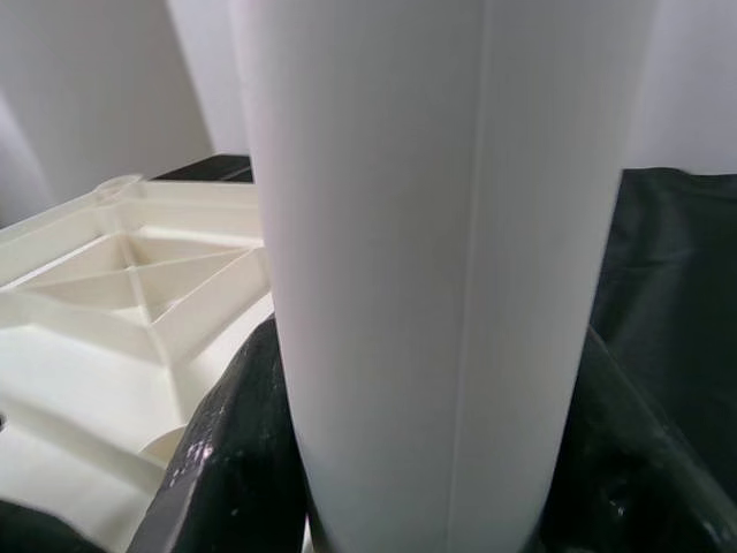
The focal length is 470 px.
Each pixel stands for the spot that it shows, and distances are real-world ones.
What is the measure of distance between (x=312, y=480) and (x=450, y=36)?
0.056m

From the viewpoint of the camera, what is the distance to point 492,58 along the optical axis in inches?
1.93

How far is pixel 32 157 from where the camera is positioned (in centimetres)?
84.3

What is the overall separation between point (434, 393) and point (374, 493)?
1.5 centimetres

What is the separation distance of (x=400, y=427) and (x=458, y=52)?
42 mm

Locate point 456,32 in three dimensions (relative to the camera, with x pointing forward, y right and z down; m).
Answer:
(0.048, 0.009, -0.024)

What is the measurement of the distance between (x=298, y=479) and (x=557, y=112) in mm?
55

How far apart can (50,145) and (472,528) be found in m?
1.015

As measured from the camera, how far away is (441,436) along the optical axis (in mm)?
53

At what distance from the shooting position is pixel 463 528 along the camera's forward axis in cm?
5.7

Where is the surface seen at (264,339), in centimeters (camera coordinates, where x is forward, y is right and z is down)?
(6.6, -1.5, 1.0)

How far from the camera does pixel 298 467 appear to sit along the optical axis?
0.062 metres

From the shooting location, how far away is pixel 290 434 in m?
0.061

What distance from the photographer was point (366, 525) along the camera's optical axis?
58 mm

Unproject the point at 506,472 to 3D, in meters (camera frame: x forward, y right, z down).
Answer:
(0.056, 0.017, 0.024)

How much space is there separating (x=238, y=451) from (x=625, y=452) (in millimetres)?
46

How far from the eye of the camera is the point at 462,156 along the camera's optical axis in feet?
0.175

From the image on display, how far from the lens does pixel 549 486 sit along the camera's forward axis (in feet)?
0.201
